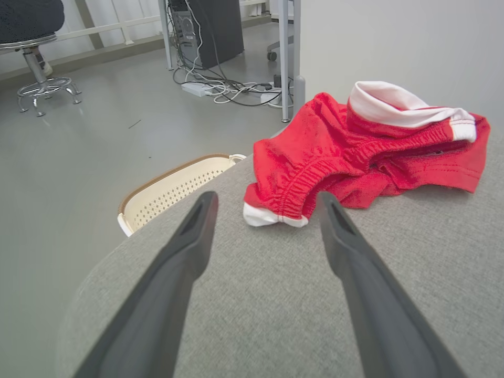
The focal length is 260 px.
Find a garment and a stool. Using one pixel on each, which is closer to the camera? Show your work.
Garment: pixel (361, 147), depth ≈ 22.4 cm
Stool: pixel (35, 69), depth ≈ 132.1 cm
Depths: 22.4 < 132.1
Closer: garment
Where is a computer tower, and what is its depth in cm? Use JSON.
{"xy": [209, 26], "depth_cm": 155.6}
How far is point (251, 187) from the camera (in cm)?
22.5
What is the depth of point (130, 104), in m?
1.472
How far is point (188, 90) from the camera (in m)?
1.524
